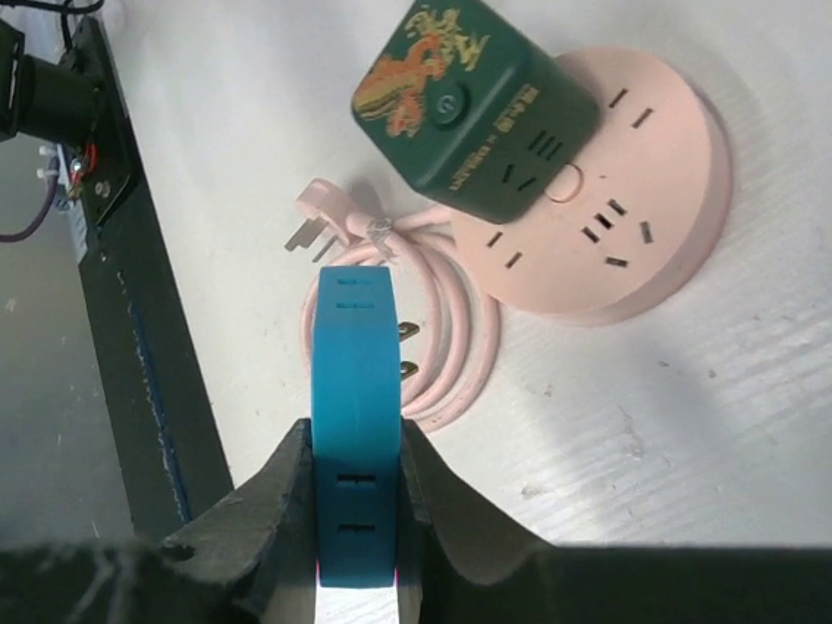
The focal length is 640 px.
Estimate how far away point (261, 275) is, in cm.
39.2
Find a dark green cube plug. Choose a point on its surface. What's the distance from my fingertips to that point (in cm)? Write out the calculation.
Where the fingertips would meet: at (359, 434), depth: about 14.9 cm
Dark green cube plug: at (474, 113), depth: about 19.2 cm
Forward = object depth - fingertip depth = 19.2 - 14.9 = 4.3 cm
Right of the fingertips: about 3.5 cm
Down from the fingertips: about -9.2 cm
Straight-line distance = sqrt(forward^2 + right^2 + down^2) = sqrt(4.3^2 + 3.5^2 + (-9.2)^2) = 10.7 cm
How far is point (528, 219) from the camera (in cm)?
24.2
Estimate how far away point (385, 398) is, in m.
0.116
